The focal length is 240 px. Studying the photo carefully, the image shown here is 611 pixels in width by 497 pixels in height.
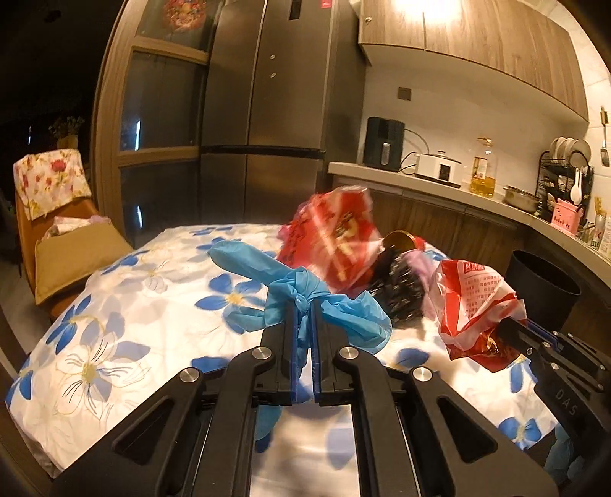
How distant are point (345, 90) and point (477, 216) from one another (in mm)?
859

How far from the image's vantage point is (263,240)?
47.1 cm

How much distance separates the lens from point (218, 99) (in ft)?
3.23

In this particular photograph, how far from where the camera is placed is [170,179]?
110.3 cm

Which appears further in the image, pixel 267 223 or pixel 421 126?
pixel 421 126

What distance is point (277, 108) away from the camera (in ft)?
2.90

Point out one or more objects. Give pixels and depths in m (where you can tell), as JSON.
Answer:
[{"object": "cardboard box", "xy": [72, 252]}, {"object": "kitchen counter", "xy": [458, 191], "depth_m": 0.806}, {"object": "knotted blue plastic bag", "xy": [275, 283], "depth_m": 0.125}, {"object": "fridge", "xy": [267, 115], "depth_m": 0.912}]

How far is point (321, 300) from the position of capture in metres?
0.12

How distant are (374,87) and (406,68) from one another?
281mm

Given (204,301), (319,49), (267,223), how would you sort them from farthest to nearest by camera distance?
(267,223)
(319,49)
(204,301)

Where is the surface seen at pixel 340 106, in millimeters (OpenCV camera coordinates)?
(174, -684, 969)

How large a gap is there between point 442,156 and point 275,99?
2.913 ft

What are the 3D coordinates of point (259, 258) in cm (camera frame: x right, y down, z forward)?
(-2.6, 0.5, 13.6)

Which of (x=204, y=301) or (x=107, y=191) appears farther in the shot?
(x=107, y=191)

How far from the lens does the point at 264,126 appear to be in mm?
938

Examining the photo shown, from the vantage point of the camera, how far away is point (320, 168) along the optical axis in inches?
37.24

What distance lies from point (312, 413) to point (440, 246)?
3.238 feet

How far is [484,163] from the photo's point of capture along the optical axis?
951 mm
